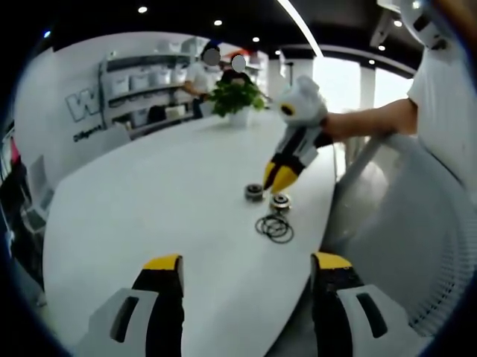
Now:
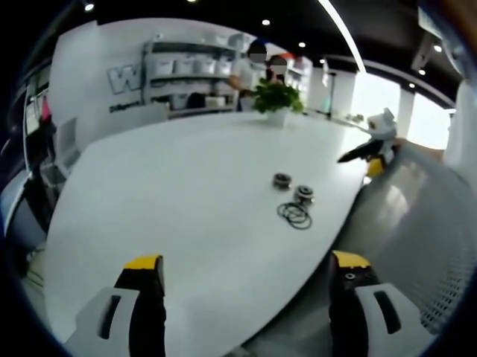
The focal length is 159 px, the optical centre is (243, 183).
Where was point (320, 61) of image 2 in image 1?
[276, 52]
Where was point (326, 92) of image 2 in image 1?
[285, 83]
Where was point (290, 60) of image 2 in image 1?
[245, 57]
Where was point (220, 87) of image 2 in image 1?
[178, 95]
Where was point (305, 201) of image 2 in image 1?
[282, 210]
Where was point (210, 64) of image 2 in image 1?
[166, 74]
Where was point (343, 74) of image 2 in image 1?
[301, 62]
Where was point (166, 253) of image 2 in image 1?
hidden
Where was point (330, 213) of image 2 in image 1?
[310, 218]
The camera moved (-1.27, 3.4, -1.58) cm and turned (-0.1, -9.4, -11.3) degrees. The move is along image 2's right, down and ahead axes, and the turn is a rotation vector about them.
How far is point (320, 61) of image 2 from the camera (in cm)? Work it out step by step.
Same point in image 1: (276, 52)
Lens distortion: too large to triangulate
Depth by eye ≈ 352.4 cm
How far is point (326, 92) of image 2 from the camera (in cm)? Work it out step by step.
Same point in image 1: (285, 83)
Lens distortion: too large to triangulate
Depth by eye ≈ 388.0 cm
